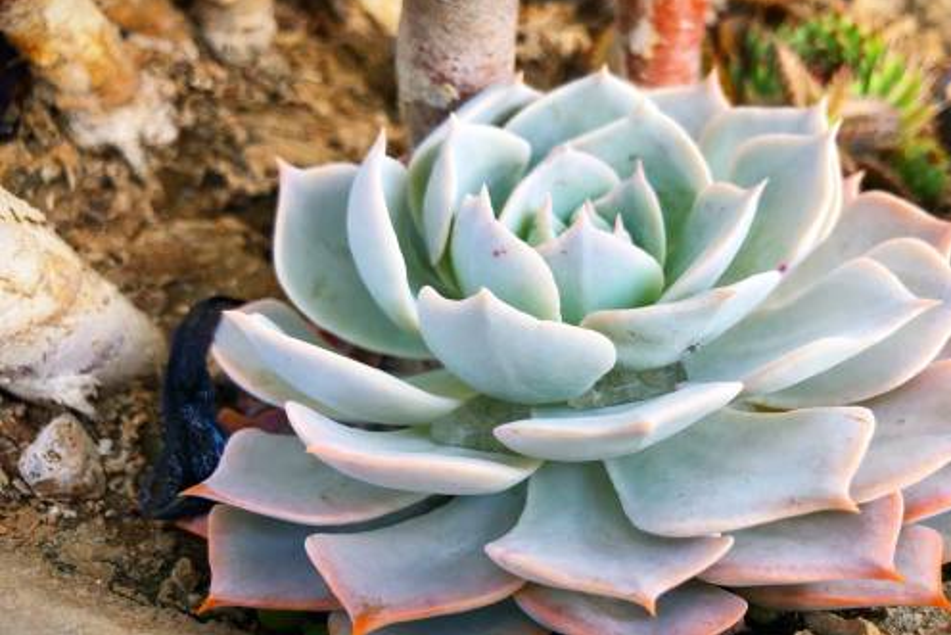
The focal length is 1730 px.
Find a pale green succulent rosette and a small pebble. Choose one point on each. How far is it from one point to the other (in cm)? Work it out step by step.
Pale green succulent rosette: at (604, 390), depth ≈ 31.2 cm
Small pebble: at (62, 463), depth ≈ 32.2 cm
Offset in the image plane ≈ 10.2 cm
Depth offset = 32.2 - 31.2 = 1.0 cm
Distance = sqrt(offset in the image plane^2 + depth offset^2) = sqrt(10.2^2 + 1.0^2) = 10.2 cm
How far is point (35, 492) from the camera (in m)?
0.320
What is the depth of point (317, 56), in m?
0.434
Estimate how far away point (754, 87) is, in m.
0.440
